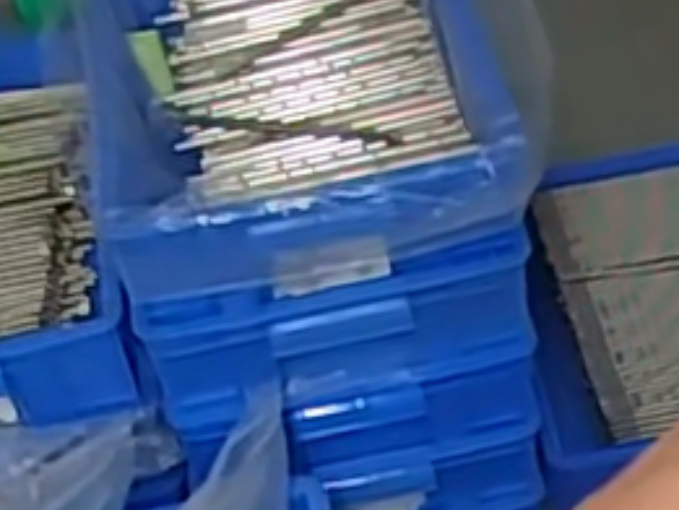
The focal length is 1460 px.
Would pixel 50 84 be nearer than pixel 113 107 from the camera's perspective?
No

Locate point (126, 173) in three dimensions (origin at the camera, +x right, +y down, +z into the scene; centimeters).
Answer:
(-16.3, -6.3, 113.0)

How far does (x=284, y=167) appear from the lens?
1.157m

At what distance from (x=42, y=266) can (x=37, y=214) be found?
6.3 cm

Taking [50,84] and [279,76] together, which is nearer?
[279,76]

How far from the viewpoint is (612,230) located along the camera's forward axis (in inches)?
64.20

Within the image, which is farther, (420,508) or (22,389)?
(420,508)

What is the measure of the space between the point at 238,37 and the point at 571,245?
51.4 centimetres

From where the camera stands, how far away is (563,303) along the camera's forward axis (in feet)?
5.116

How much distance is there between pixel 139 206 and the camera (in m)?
1.058

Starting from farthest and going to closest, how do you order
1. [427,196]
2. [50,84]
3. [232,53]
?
[50,84]
[232,53]
[427,196]

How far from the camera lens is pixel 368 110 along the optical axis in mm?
1197

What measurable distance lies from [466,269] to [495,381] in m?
0.145

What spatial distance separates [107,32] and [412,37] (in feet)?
0.863

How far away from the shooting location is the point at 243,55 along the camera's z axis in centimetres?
127.8

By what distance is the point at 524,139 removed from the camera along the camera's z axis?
3.444 ft

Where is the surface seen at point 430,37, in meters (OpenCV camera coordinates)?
(0.079, -0.187, 1.253)

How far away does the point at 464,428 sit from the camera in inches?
49.88

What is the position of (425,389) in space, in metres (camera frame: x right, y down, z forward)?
(0.072, 0.112, 1.214)

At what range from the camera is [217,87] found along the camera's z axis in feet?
4.091

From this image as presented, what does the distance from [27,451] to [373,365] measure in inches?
11.19

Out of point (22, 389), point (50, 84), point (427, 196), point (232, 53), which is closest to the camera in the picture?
point (427, 196)

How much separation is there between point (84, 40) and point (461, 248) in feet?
1.325
